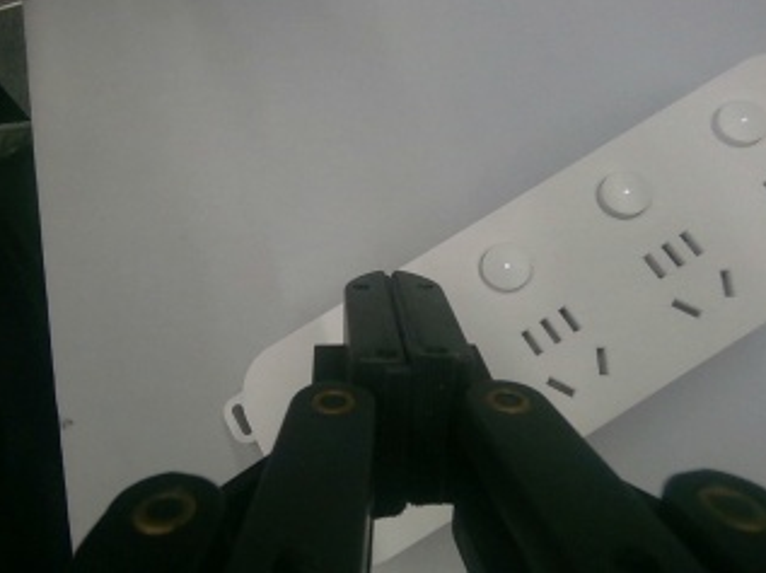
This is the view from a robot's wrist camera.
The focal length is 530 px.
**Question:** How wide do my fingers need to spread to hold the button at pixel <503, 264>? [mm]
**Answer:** 15

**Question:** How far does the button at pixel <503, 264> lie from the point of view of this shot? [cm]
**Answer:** 15.7

